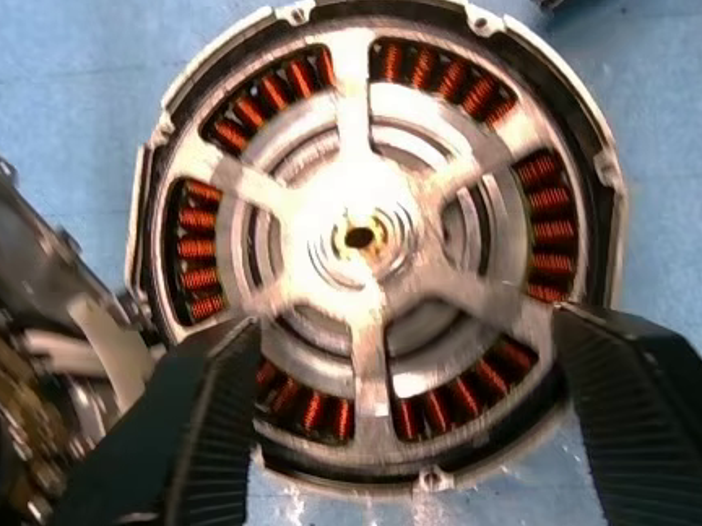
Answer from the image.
From where this photo was taken, how far away is the spoked rotor at [371, 241]?
Options: 111 mm | 78 mm
Answer:
111 mm
Please compute the straight-line distance between the motor housing at [564, 129] and the point at [697, 146].
Options: 6 mm | 12 mm | 47 mm | 24 mm
Answer:
47 mm
Does the point at [654, 382] appear deeper in the image than the point at [527, 33]?
Options: No | Yes
Answer:
No
